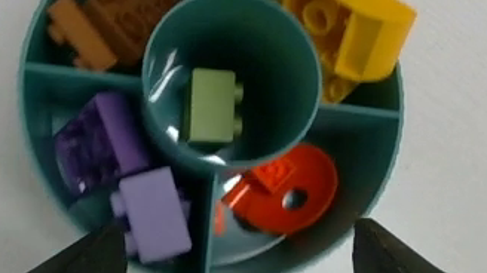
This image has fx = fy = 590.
<question>can you tell me if the central cup seen at [221, 28] is down or up from the lime green lego seen at [216, 94] in the picture?</question>
<answer>Up</answer>
<question>Assess: is the lime green lego seen at [216, 94] narrow enough for a finger spread of 1 cm? (Y/N)</question>
<answer>N</answer>
